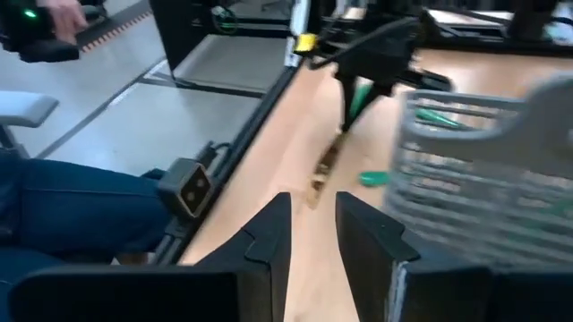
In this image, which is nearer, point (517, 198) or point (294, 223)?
point (517, 198)

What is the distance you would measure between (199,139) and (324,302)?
1500 mm

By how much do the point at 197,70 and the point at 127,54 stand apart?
2.821ft

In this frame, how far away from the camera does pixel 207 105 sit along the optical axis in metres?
1.865

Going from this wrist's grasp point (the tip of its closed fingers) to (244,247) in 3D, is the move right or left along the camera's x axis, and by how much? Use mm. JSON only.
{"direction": "left", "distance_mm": 20}

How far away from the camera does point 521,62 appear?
1.518 ft

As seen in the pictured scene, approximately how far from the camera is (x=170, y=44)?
214.3cm

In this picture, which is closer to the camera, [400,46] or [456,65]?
[400,46]

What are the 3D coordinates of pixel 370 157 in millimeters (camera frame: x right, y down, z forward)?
(101, -3, 350)

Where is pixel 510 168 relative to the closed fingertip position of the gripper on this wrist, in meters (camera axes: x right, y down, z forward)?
(0.092, -0.015, 0.022)

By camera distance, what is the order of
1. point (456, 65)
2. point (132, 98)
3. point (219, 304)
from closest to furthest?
1. point (219, 304)
2. point (456, 65)
3. point (132, 98)

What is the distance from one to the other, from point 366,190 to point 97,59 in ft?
9.862

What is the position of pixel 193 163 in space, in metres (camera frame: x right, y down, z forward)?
(-0.092, 0.003, 0.292)

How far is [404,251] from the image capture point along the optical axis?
0.208 ft

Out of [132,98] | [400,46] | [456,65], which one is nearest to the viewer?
[400,46]

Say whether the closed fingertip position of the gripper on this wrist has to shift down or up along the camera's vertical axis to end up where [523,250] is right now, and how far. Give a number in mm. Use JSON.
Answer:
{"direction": "down", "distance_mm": 36}

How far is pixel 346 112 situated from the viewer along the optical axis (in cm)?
36.4

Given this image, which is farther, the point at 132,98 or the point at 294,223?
the point at 132,98

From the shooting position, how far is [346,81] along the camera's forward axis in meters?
0.334

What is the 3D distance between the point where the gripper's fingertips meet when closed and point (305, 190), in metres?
0.217

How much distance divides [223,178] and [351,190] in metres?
0.149

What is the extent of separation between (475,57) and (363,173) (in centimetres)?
33.6

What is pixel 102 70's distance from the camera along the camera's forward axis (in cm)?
239.5

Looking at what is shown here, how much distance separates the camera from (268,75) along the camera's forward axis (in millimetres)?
2040

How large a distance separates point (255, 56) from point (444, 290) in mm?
2386

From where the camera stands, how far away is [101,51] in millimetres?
2690

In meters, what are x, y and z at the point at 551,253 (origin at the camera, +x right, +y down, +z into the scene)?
(0.156, 0.055, 0.169)
